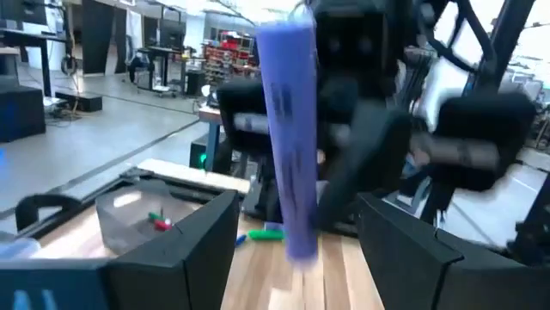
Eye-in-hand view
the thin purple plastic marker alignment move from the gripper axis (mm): left: 7, up: 61
